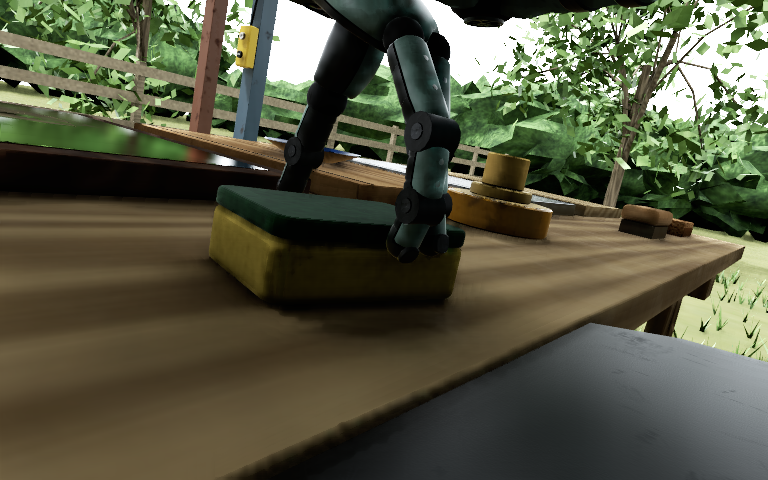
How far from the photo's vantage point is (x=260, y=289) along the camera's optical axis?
0.609ft

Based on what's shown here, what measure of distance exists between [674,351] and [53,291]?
0.812 feet

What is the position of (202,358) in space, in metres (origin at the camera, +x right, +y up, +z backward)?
(-0.047, -0.030, -0.136)

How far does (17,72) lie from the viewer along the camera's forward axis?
6.245 metres

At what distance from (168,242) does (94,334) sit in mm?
107

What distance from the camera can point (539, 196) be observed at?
39.29 inches

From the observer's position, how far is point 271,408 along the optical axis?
11.9 centimetres

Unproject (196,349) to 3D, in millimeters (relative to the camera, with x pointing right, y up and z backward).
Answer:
(-50, -29, -140)

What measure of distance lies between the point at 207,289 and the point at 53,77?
7789 mm

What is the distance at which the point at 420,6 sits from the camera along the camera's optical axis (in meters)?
0.196

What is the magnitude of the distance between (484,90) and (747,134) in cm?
1797.3

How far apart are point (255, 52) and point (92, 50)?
6370mm

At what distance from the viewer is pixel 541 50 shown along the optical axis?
11.065 metres

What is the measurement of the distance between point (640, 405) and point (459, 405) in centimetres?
6.6

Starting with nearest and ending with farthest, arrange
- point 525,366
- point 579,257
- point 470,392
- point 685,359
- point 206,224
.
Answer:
point 470,392, point 525,366, point 685,359, point 206,224, point 579,257

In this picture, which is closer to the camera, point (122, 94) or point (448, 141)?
point (448, 141)

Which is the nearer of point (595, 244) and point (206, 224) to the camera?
point (206, 224)

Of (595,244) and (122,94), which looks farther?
(122,94)

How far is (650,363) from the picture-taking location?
216 mm

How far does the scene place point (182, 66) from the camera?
73.147ft

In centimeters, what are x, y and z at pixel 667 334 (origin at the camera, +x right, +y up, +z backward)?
(56.3, -18.8, -105.1)

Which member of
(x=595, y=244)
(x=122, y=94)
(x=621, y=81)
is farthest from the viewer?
(x=621, y=81)

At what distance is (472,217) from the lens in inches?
20.17
